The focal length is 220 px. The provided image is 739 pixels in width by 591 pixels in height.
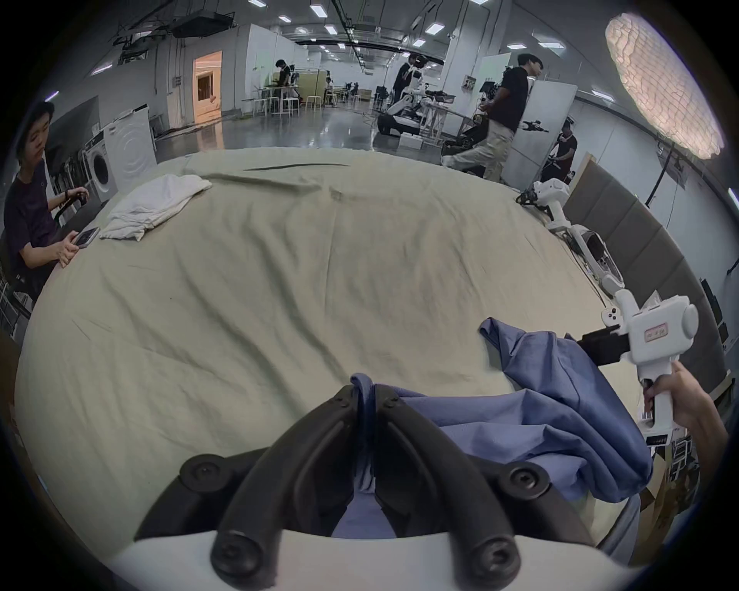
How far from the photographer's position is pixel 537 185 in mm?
595

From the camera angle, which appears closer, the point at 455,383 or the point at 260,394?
the point at 260,394

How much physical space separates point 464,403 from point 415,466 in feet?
0.446

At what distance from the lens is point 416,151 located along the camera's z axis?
8.328 ft

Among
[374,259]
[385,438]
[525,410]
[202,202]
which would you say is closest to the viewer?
[385,438]

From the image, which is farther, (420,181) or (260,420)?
(420,181)

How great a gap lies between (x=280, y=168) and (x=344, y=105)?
6.099 metres

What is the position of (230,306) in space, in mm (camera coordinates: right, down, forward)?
(-155, 12, 212)

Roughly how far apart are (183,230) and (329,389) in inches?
14.11

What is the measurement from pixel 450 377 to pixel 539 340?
139mm

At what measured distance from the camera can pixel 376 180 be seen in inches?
18.64

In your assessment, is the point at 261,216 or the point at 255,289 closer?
the point at 255,289

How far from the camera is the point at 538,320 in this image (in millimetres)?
287

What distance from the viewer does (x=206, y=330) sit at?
0.621ft

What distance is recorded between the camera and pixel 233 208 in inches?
12.77

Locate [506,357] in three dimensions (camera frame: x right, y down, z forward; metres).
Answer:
(0.165, 0.074, 0.224)

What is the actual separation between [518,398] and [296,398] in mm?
222

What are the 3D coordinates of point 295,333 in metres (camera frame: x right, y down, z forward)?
(-0.075, 0.037, 0.209)

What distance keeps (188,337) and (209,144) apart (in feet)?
12.301

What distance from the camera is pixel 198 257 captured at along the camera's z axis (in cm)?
24.6

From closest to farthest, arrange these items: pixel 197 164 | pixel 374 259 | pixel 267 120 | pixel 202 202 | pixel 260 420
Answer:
pixel 260 420, pixel 374 259, pixel 202 202, pixel 197 164, pixel 267 120

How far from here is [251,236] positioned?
11.21 inches

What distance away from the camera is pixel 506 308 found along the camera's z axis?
0.287m
